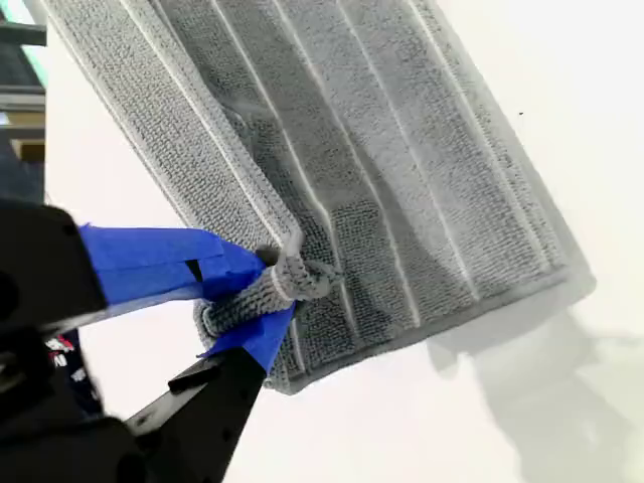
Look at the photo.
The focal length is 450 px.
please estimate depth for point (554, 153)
Approx. 6.1 inches
